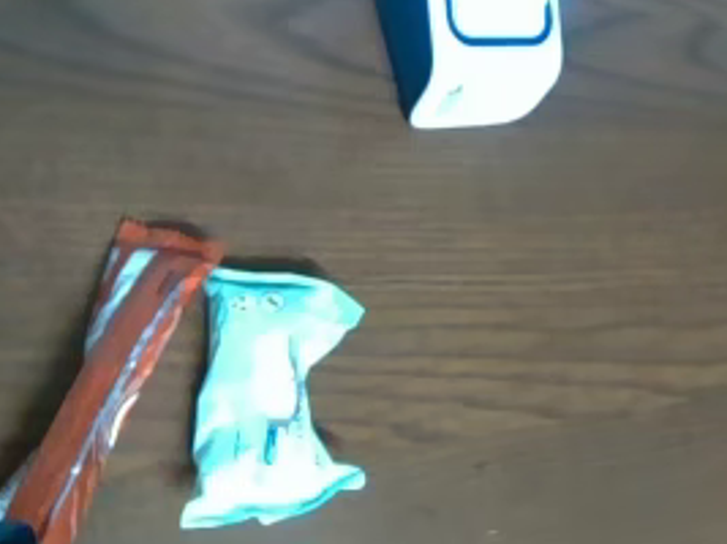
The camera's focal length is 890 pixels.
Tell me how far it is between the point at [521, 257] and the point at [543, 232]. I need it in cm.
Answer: My estimate is 2.5 centimetres.
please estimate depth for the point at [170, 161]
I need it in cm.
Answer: 46.8 centimetres or so.
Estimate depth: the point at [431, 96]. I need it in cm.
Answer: Depth: 49.7 centimetres.
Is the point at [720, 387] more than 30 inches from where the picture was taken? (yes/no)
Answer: No
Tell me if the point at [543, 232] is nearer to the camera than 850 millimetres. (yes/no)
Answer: Yes
